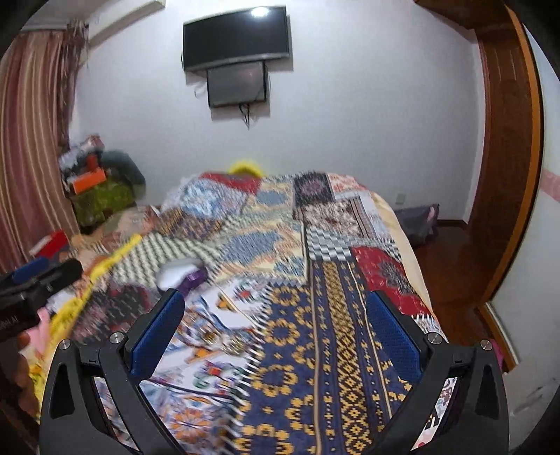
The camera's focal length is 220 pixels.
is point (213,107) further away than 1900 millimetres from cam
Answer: Nope.
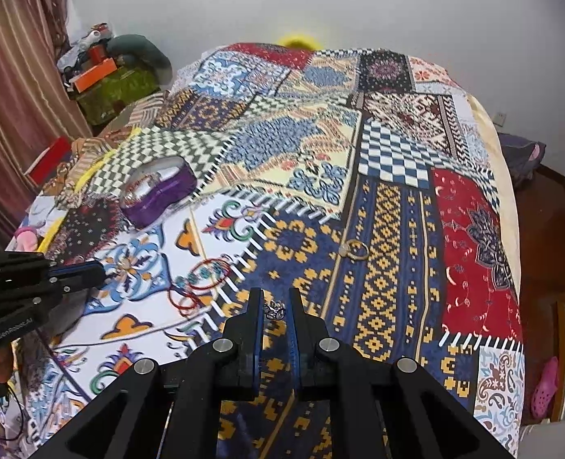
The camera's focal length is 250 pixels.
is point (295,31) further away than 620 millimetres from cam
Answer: Yep.
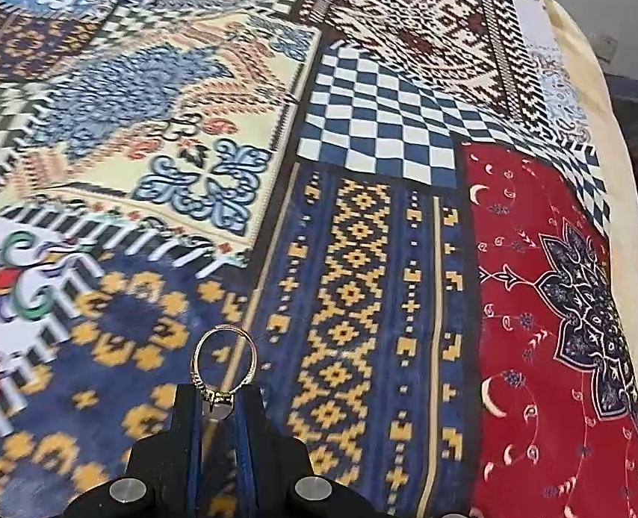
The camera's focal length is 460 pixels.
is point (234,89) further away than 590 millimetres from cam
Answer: Nope.
